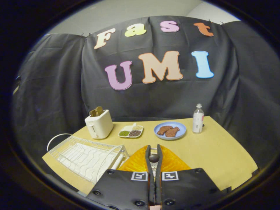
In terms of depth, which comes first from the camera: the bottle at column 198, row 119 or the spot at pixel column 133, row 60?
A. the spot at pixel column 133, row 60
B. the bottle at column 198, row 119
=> B
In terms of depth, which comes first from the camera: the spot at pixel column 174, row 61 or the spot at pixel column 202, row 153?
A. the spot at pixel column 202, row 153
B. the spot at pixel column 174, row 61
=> A
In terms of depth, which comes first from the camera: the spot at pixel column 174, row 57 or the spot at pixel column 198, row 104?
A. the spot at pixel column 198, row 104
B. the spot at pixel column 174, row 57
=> A
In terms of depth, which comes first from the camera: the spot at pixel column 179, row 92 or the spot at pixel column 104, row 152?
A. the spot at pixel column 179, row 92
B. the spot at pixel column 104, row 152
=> B
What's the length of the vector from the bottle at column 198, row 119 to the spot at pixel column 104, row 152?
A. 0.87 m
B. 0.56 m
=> B
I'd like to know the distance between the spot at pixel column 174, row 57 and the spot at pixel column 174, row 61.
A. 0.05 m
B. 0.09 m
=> A
